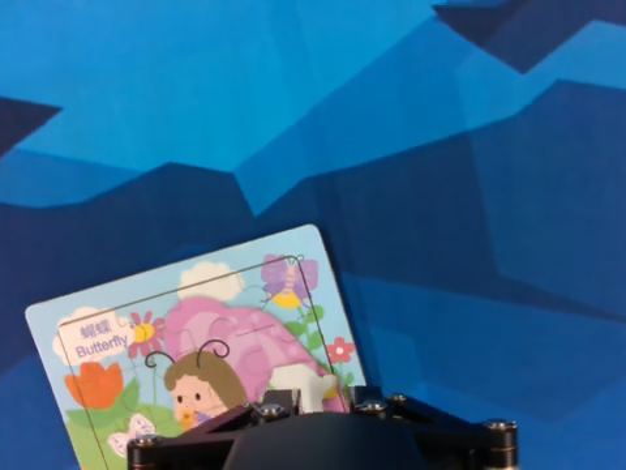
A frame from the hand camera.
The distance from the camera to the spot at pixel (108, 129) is 28 centimeters.
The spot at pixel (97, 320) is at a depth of 29 centimeters.
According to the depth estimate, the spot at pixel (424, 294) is 29 centimeters from the camera.
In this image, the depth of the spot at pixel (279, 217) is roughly 29 centimeters.
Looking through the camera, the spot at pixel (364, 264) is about 29 centimeters away.
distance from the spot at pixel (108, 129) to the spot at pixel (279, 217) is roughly 9 centimeters
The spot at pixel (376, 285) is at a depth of 29 centimeters.
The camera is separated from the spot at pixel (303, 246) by 28 centimeters.
